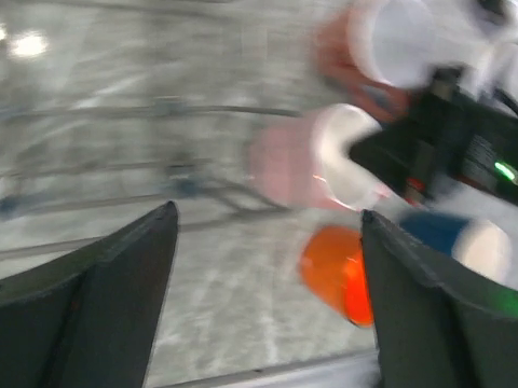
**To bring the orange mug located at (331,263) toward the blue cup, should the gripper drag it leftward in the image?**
no

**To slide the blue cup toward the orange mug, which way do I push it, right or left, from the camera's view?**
left

